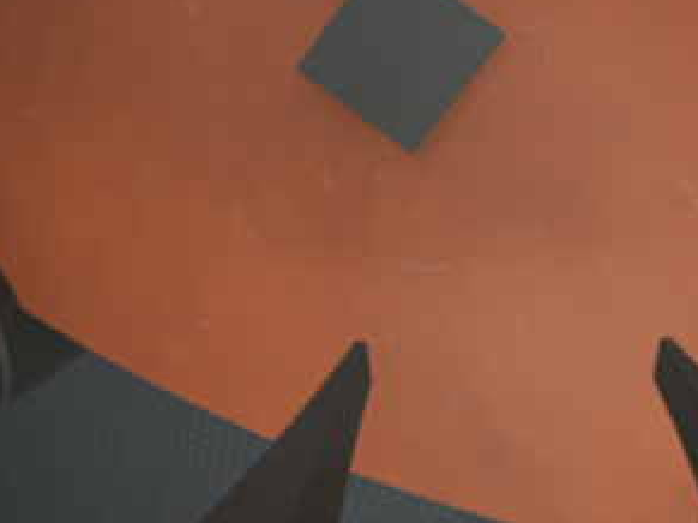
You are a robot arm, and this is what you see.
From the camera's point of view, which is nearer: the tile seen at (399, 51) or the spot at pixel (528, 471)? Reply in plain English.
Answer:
In this photo, of the tile seen at (399, 51) and the spot at pixel (528, 471), the one closer to the camera is the tile seen at (399, 51).
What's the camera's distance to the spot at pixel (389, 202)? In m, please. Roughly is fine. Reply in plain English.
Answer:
From where the picture was taken, the spot at pixel (389, 202) is about 0.17 metres away.
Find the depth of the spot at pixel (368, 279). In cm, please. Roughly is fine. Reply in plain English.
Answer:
The spot at pixel (368, 279) has a depth from the camera of 18 centimetres.
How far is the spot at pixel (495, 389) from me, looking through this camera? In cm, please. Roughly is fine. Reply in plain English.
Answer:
The spot at pixel (495, 389) appears at a camera distance of 17 centimetres.
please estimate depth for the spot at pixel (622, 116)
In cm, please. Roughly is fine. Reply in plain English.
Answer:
The camera is separated from the spot at pixel (622, 116) by 14 centimetres.
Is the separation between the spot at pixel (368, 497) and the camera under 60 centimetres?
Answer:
no
